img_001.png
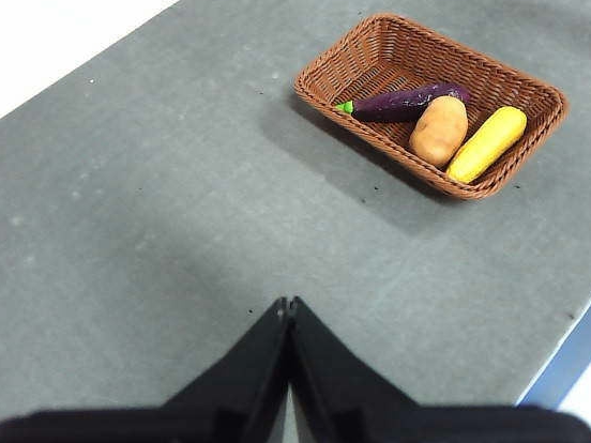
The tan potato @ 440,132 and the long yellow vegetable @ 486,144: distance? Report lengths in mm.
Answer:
52mm
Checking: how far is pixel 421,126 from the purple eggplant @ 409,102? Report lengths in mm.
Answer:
55mm
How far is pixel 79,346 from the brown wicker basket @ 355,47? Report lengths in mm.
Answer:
512mm
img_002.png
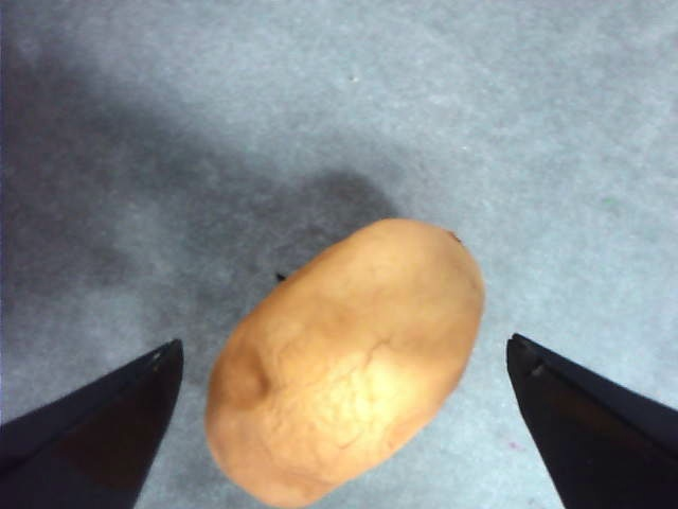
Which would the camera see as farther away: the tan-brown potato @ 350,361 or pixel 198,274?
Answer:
Pixel 198,274
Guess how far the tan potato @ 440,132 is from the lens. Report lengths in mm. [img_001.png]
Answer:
548mm
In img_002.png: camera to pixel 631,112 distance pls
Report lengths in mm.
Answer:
169mm
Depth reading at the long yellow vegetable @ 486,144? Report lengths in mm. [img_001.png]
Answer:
545mm
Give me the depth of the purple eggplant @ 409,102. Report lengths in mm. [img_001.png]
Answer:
602mm
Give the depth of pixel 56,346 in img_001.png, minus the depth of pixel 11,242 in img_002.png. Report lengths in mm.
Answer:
378mm
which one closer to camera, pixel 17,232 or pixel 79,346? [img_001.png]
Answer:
Pixel 79,346
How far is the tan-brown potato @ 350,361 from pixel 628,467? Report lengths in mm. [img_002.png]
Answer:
60mm
